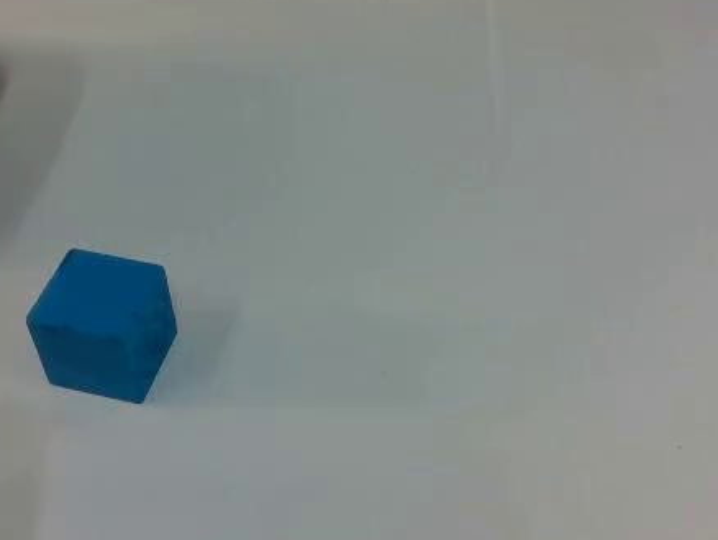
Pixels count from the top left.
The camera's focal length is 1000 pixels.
The actual distance between the blue cube near 102,324 and point 712,440 is close to 28.0 cm.
From the camera, point 351,186 is more distant than point 281,486 by 14.2 cm.
The segment joining point 648,5 and point 281,486 has a length of 44.8 cm.
